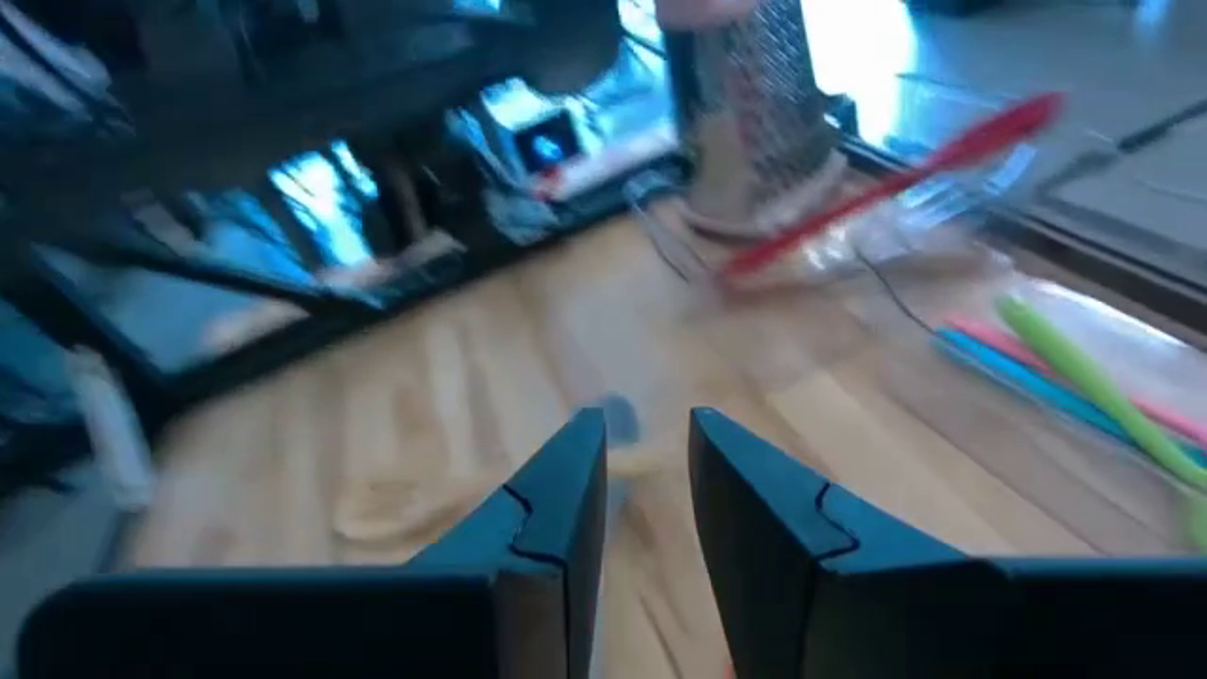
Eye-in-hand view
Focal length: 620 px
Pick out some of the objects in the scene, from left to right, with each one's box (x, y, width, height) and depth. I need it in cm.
- metal grater: [662, 0, 179, 238]; 50.2 cm
- red spatula: [720, 92, 344, 187]; 37.4 cm
- clear plastic bag: [879, 272, 328, 283]; 30.4 cm
- green plastic utensil: [996, 296, 211, 257]; 34.5 cm

